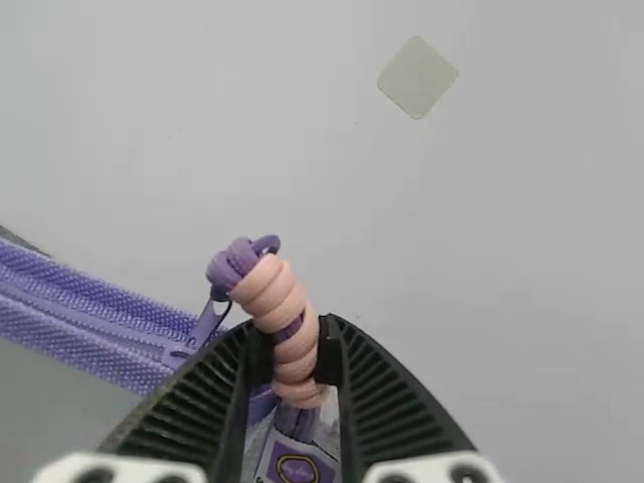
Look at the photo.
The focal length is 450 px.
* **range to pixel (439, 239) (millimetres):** 450
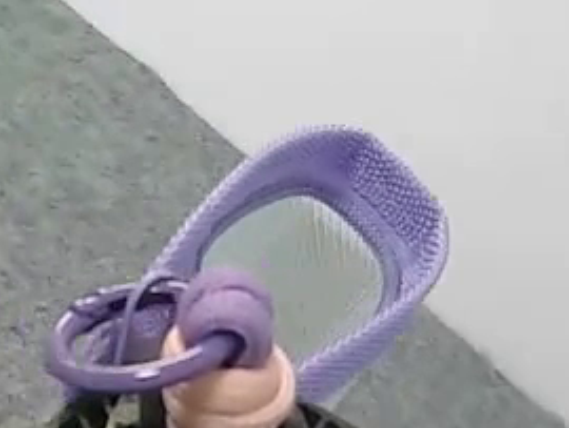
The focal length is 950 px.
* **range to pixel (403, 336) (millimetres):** 455
